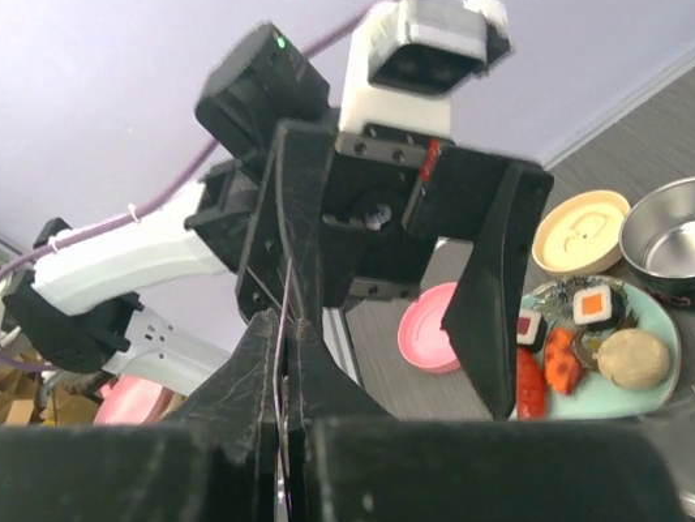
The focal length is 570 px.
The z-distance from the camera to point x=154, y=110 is 73 centimeters.
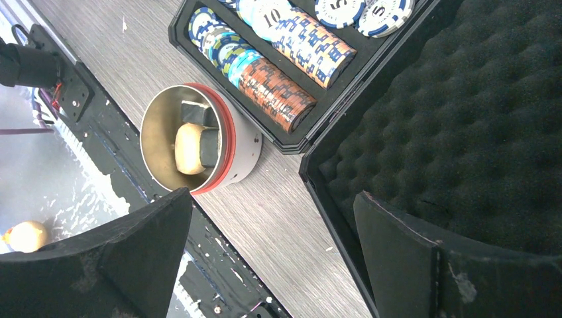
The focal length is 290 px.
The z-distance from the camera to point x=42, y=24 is 51 centimeters.
